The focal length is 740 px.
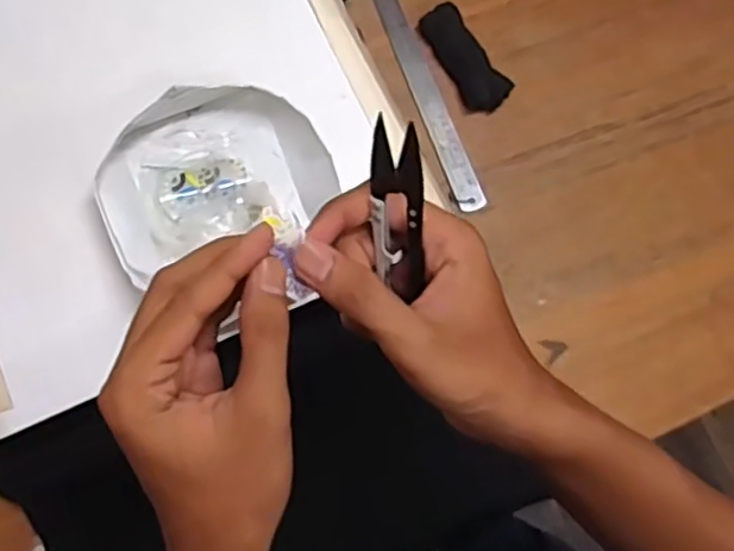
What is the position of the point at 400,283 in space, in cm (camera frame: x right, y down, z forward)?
(1.5, 0.3, 37.4)

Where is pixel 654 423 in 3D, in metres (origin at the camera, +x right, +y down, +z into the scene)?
(0.268, 0.135, 0.773)

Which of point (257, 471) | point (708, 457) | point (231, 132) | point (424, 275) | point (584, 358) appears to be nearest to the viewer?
point (257, 471)

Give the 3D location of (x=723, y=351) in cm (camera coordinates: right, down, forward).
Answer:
(34.8, 7.0, 80.8)

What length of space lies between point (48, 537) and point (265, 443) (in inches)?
17.80

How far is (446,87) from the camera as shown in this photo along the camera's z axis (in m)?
0.818

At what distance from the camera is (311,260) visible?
1.060 ft

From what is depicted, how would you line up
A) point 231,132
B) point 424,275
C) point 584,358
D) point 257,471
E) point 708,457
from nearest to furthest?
point 257,471
point 424,275
point 231,132
point 584,358
point 708,457

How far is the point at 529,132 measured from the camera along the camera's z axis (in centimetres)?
82.7

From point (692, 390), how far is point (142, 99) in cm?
60.0

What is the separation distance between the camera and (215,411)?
1.019 feet

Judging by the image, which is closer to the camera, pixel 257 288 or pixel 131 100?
pixel 257 288

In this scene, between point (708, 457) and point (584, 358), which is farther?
point (708, 457)

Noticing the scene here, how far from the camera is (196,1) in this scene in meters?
0.632

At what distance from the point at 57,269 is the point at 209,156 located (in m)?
0.161

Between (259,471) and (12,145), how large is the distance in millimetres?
427

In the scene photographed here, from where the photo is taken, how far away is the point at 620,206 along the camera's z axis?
827 millimetres

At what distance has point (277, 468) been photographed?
315 millimetres

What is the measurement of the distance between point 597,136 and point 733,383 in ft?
0.914

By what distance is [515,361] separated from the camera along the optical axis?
347mm

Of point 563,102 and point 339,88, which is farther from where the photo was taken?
point 563,102

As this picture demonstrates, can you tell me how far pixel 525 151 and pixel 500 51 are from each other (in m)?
0.120

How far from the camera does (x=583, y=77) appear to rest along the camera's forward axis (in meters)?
0.851
